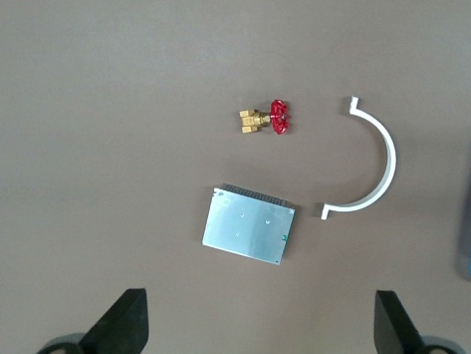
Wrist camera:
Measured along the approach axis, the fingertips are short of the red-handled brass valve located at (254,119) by 17.2 in.
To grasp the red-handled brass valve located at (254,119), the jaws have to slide left.
